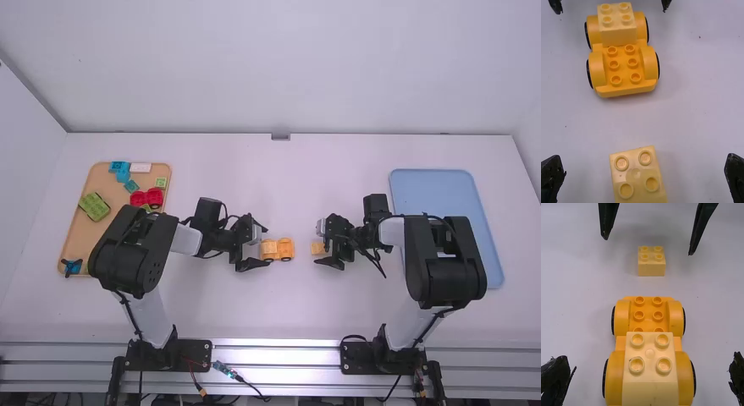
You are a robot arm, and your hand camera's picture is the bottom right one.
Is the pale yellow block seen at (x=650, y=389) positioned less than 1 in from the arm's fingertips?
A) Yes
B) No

A) Yes

